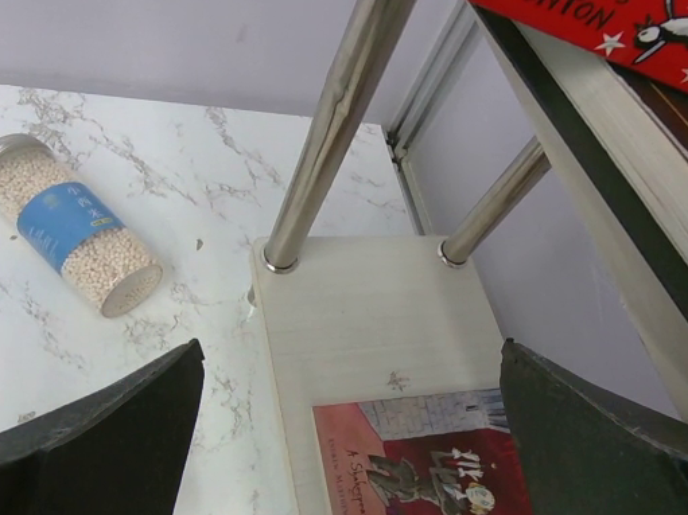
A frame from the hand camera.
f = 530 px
- Could you estimate how far the surface at [560, 15] is from the camera?
1: 0.094m
2: 0.047m
- 1
- Find the depth of the surface at [236, 297].
1: 0.453m
2: 0.720m
- 1
- Which is farther from the spot the photo was taken from, the surface at [477, 328] or the surface at [325, 7]?
1: the surface at [325, 7]
2: the surface at [477, 328]
- 1
- Judge whether the surface at [171, 89] lies more than 0.78m away from the camera.
1: No
2: Yes
- 1
